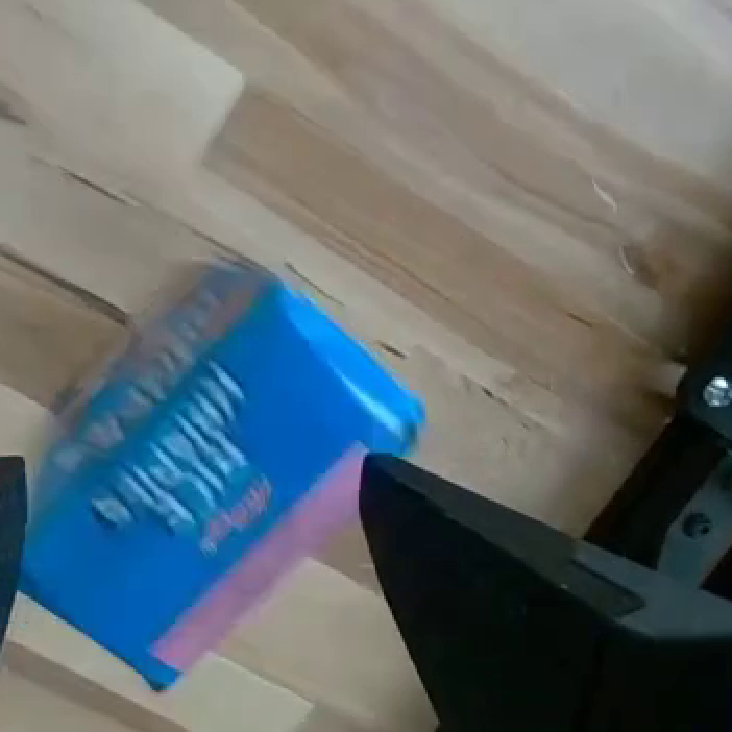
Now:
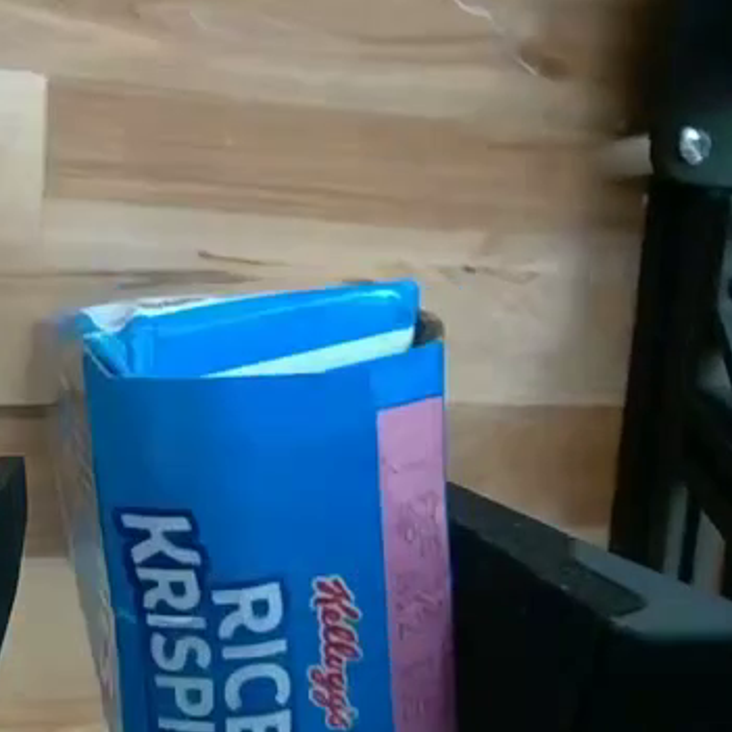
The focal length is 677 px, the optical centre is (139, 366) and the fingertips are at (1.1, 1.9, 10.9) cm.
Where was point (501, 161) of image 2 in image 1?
[560, 323]
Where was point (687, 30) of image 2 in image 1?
out of view
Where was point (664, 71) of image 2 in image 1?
[729, 324]
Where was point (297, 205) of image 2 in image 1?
[380, 269]
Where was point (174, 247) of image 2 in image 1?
[271, 249]
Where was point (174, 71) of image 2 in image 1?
[338, 120]
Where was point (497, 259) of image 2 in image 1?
[514, 397]
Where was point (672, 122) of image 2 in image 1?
[711, 367]
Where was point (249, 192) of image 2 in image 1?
[347, 239]
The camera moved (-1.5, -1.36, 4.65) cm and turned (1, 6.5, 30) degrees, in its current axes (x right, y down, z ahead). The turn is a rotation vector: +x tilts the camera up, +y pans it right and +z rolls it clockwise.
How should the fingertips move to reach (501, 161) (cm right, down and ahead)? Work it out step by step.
Match in image 1: (560, 323)
Lens distortion: small
Without the rotation = (560, 323) rotated by (-1, -6.5, -30) degrees = (393, 163)
Disparity in x = 393 - 501 = -108 px
Pixels from centre = 393 - 139 = 254 px
Depth = (focal length × move right - pixels from centre × move ahead) / disparity = (677 × (-1.5) - 254 × 4.65) / (-108) = (-1015.5 - 1181.1) / (-108) = -2196.6 / (-108) = 20.3 cm
Right of the camera = (x - centre x) × depth / focal length = (501 - 139) × 20.3 / 677 = 10.9 cm
Down from the camera = (y - centre y) × depth / focal length = (161 - 366) × 20.3 / 677 = -6.1 cm
From the fingertips = (right, down, depth) - fingertips = (10.9, -6.1, 20.3) - (1.1, 1.9, 10.9) = (9.8, -8.0, 9.4) cm
If I closed now, would that point be between the fingertips? no
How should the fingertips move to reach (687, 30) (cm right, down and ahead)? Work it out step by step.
Match in image 1: out of view, so can't triangulate
Depth ≈ 19.2 cm
Right of the camera ≈ 15.7 cm
Down from the camera ≈ -9.7 cm
From the fingertips = (right, down, depth) - fingertips = (15.7, -9.7, 19.2) - (1.1, 1.9, 10.9) = (14.6, -11.6, 8.3) cm
If I closed now, would that point be between the fingertips? no
